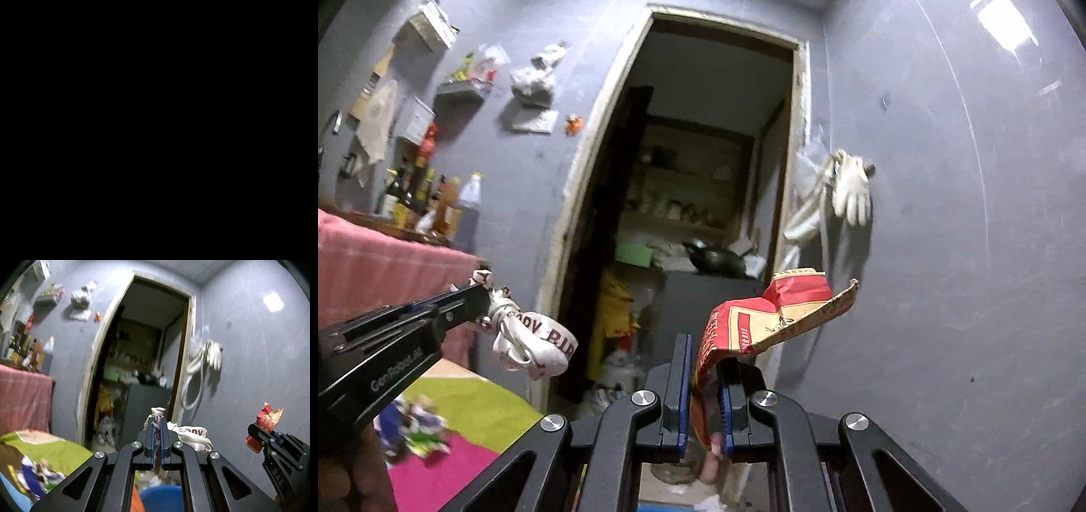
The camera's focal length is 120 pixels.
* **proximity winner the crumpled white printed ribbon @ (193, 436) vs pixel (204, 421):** the crumpled white printed ribbon @ (193, 436)
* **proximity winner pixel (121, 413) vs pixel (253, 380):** pixel (253, 380)
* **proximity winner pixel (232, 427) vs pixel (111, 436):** pixel (232, 427)
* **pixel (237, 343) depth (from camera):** 59.5 centimeters
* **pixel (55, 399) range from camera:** 57.7 centimeters
